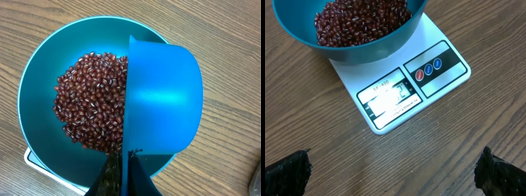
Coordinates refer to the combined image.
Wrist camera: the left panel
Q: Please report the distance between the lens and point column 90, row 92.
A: roughly 8.1 in
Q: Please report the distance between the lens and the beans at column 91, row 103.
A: roughly 8.1 in
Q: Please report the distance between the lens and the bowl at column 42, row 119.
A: roughly 7.3 in
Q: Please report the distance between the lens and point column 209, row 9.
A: roughly 11.0 in
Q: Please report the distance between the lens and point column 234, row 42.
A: roughly 11.0 in
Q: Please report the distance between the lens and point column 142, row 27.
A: roughly 6.6 in
